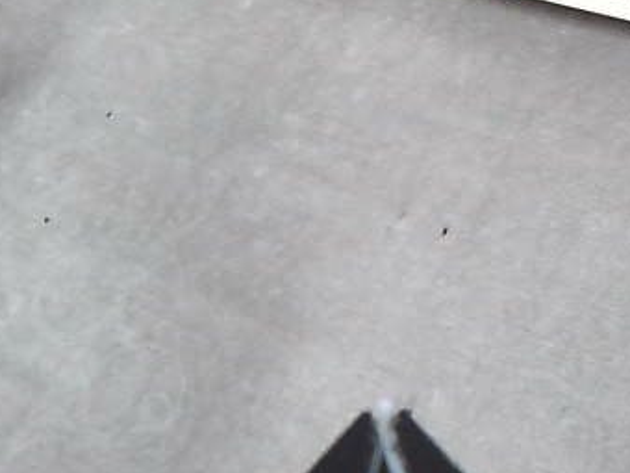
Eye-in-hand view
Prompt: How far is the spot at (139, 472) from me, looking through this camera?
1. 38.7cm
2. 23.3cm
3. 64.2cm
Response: 1

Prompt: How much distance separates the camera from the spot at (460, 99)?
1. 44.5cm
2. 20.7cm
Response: 1

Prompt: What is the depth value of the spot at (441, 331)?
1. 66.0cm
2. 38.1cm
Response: 2

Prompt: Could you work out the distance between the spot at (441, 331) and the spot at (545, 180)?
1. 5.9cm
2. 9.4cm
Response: 2

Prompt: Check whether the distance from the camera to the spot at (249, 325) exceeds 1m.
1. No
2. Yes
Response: 1

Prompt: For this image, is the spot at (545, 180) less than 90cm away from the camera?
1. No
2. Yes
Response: 2

